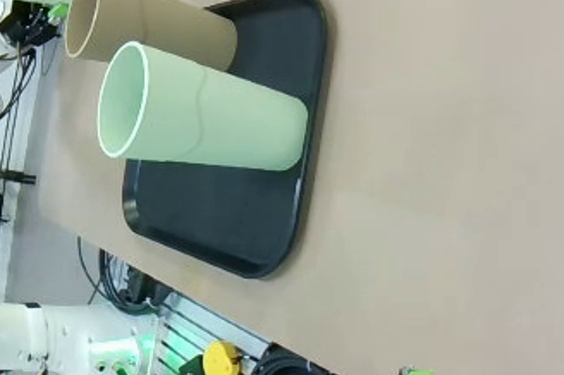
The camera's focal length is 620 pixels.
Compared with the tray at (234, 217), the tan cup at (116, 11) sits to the left in the photo.
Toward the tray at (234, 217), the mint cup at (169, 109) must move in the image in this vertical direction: down.
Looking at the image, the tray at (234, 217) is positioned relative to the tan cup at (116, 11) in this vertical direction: down.
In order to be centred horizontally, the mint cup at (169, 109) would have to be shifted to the right.
